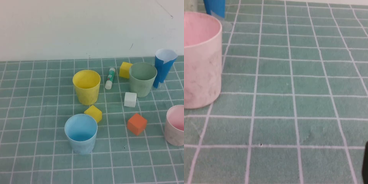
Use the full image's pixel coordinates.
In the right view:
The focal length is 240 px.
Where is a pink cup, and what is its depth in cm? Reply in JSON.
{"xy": [189, 58], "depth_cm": 22.1}
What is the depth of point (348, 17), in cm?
51.2
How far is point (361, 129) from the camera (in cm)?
27.0
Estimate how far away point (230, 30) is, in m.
0.429
